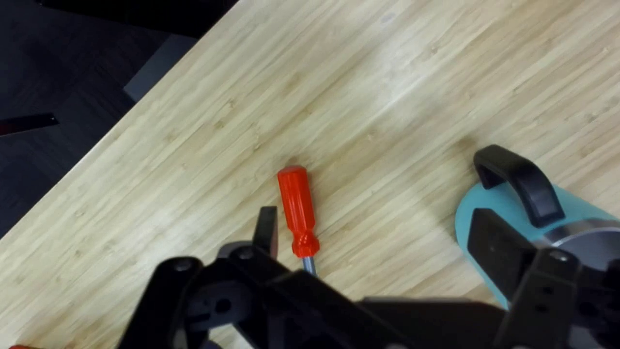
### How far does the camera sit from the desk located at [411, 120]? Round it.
Its depth is about 31 cm.

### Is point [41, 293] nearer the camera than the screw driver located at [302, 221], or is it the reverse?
the screw driver located at [302, 221]

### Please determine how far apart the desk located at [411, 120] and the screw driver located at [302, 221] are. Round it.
13 cm or so.

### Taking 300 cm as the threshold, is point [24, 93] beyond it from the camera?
No

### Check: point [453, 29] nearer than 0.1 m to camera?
No

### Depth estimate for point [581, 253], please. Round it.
Close to 24 cm.

